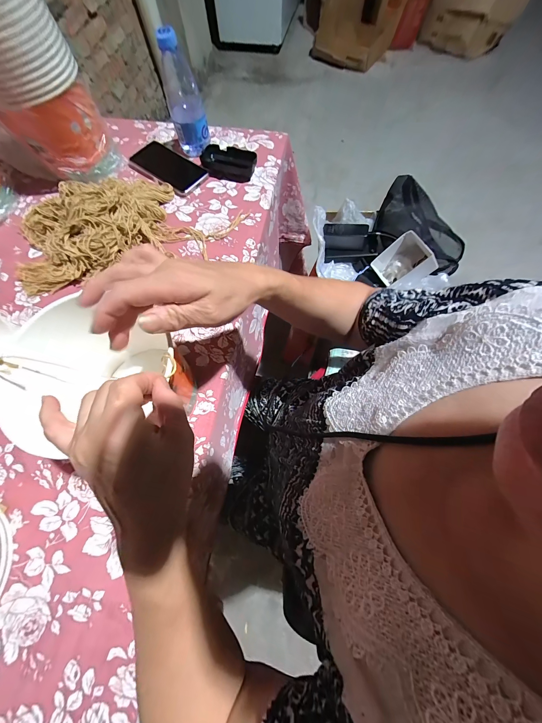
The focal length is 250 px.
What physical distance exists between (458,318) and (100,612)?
0.483 m

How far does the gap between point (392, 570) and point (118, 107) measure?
2.384 metres

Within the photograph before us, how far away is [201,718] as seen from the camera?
18.5 centimetres

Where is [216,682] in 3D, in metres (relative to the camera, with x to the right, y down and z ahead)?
(-0.042, 0.245, 0.190)

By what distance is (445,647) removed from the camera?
126mm

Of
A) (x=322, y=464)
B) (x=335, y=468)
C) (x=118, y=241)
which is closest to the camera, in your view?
(x=335, y=468)

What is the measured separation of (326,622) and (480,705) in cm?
9.6

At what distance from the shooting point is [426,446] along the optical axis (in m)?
0.186

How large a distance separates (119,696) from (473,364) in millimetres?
469

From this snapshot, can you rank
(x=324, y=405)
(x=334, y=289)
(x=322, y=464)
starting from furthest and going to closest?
(x=334, y=289) → (x=324, y=405) → (x=322, y=464)

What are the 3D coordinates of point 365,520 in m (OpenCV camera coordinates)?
(0.071, 0.120, 0.188)

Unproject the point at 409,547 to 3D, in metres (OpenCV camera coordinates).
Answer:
(0.089, 0.119, 0.159)

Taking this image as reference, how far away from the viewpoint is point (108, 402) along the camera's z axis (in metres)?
0.170

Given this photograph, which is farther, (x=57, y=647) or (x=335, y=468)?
(x=57, y=647)

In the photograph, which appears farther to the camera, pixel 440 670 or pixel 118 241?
pixel 118 241

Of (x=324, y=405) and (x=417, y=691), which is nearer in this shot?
(x=417, y=691)

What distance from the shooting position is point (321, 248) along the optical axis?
2.248 feet

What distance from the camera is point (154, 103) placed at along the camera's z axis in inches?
70.09

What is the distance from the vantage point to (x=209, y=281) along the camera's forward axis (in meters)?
0.212

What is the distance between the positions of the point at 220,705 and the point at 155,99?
2.764m

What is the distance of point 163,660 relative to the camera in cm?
17.8

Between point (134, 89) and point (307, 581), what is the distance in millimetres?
2580

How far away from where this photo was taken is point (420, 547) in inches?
6.12
